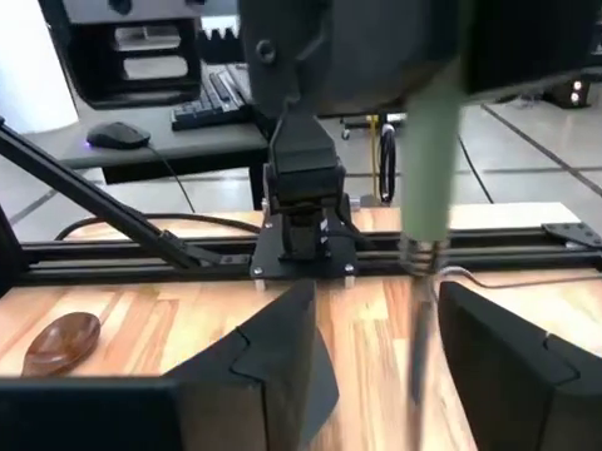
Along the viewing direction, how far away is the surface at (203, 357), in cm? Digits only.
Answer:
6.7
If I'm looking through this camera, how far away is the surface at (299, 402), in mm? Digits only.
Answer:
86
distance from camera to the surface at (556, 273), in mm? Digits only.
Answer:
468
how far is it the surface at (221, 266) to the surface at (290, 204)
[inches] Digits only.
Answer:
4.8
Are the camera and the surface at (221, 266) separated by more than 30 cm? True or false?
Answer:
true
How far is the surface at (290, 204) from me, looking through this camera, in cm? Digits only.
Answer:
45.6
